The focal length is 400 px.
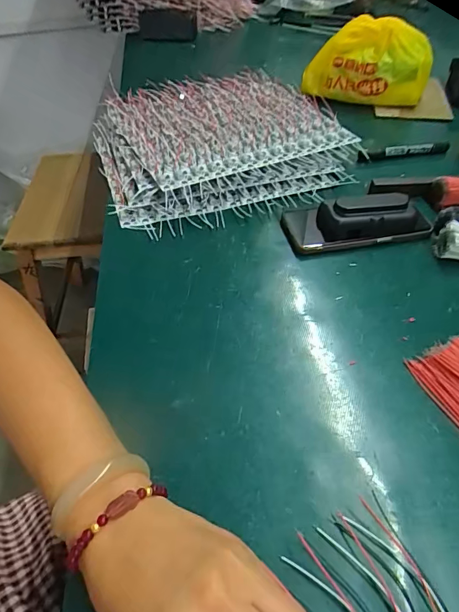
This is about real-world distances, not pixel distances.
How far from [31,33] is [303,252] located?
44.76 inches

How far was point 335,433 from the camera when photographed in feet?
1.018

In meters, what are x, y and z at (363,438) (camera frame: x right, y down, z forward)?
(0.102, 0.101, 0.308)

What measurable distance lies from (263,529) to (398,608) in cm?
8.8

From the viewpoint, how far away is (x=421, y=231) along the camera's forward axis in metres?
0.456

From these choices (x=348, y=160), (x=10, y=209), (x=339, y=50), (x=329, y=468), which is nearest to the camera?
(x=329, y=468)

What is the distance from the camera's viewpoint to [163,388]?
0.337 m

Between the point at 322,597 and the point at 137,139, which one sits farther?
the point at 137,139

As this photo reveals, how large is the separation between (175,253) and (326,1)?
81.3 cm

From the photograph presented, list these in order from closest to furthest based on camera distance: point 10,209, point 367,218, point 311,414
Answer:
1. point 311,414
2. point 367,218
3. point 10,209

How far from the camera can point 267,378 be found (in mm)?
345

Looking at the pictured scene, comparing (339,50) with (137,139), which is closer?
(137,139)

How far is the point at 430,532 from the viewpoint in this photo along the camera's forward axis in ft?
0.867

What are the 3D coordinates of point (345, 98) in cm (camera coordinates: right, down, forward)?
(19.2, -34.2, 66.5)

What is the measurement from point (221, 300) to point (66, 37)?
105.0 cm

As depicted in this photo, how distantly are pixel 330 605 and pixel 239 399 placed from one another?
0.144 metres

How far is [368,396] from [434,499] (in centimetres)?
8.6

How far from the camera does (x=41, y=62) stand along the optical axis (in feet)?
3.747

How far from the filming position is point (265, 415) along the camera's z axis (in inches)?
12.61

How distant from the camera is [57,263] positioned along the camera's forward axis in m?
1.354

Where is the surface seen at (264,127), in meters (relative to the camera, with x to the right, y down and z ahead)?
(0.049, -0.248, 0.563)

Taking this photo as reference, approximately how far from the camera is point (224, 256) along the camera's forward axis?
44.9 cm

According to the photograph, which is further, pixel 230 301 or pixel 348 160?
pixel 348 160
